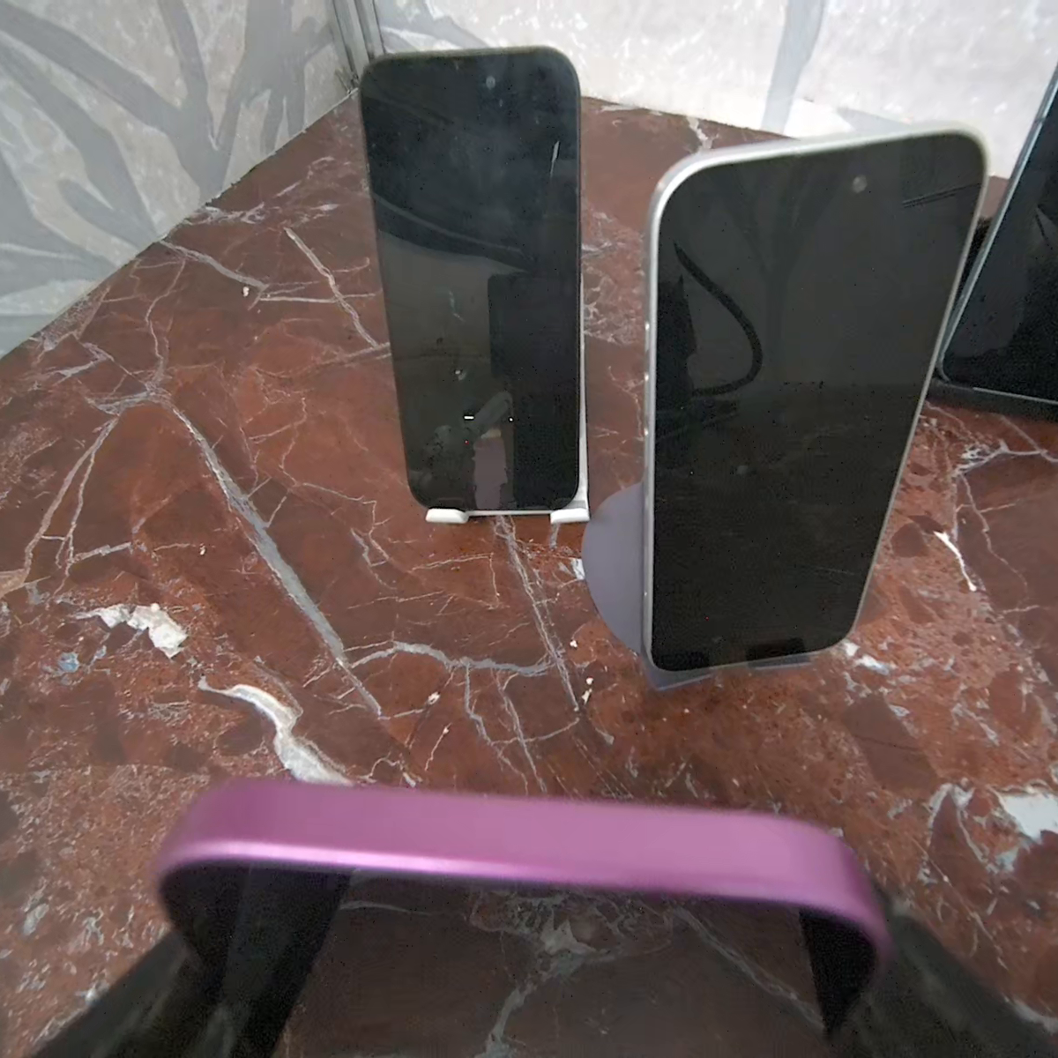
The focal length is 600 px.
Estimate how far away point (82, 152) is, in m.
0.43
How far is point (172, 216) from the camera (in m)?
0.49
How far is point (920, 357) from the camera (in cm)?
14.6
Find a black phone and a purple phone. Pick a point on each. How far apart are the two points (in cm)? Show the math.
Black phone: at (469, 119), depth ~ 19.2 cm
Purple phone: at (733, 931), depth ~ 18.7 cm
Offset in the image plane ~ 25.6 cm
Depth offset = 19.2 - 18.7 = 0.5 cm
Distance = sqrt(offset in the image plane**2 + depth offset**2) = sqrt(25.6**2 + 0.5**2) = 25.6 cm
